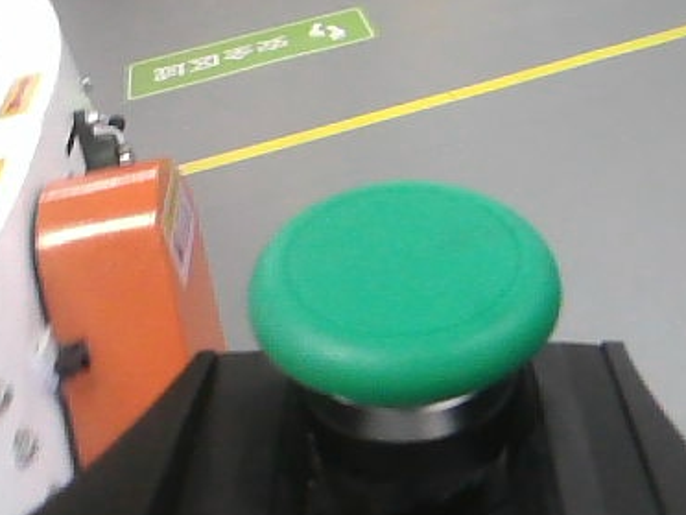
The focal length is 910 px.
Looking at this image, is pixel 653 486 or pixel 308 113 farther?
pixel 308 113

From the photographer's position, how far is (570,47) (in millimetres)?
2411

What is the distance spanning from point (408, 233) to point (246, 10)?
10.380ft

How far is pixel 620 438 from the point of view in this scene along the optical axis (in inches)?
3.91

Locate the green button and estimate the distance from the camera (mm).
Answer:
[402, 283], 109 mm

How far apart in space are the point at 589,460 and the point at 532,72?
2.348 meters

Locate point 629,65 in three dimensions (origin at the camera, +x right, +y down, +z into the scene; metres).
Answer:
(0.729, -0.487, 2.255)

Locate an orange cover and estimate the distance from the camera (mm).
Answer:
[118, 294], 637 mm

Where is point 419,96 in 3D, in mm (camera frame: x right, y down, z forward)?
(200, -421, 2368)

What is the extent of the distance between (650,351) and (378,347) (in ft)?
4.887

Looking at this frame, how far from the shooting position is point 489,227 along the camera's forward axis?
0.383 feet

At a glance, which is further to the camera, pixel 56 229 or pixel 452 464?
pixel 56 229

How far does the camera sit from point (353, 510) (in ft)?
0.402

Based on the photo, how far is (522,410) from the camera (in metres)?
0.111

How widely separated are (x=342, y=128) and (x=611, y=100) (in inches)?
26.60

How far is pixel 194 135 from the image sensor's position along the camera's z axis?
2463 mm

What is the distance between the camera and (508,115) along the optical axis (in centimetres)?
219.7

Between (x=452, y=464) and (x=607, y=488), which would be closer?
(x=607, y=488)

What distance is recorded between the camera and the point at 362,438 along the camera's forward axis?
11.1 cm
